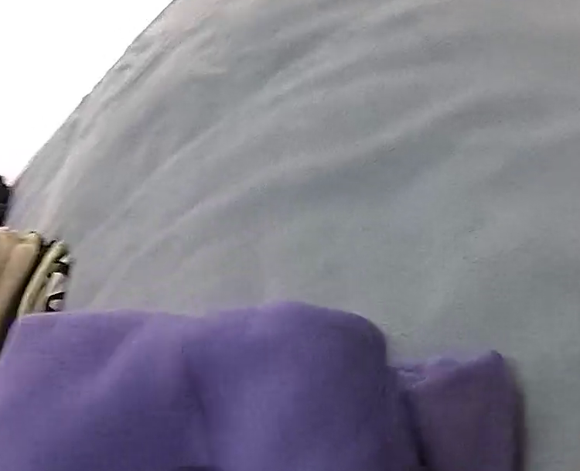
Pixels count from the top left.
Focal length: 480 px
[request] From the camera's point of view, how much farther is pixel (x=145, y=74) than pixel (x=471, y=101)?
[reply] 0.479 m
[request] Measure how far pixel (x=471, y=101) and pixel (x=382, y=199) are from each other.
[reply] 0.074 m
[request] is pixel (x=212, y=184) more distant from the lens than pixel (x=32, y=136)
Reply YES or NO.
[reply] NO
